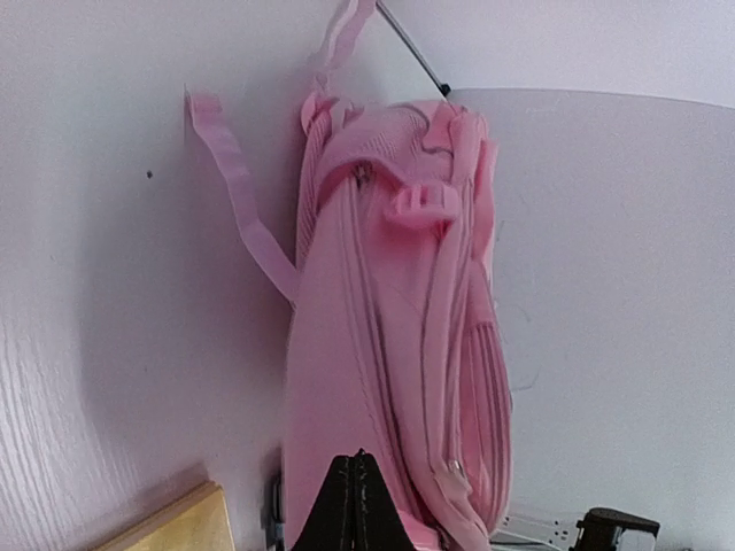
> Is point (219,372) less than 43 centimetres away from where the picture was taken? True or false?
True.
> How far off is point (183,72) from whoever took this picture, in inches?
Looks like 7.7 inches.
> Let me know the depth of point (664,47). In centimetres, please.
It's 41.1 centimetres away.
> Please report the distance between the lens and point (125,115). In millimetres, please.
167 millimetres, roughly.
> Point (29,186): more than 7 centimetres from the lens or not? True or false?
True.
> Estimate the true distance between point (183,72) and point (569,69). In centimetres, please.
Straight line: 67.6 centimetres.
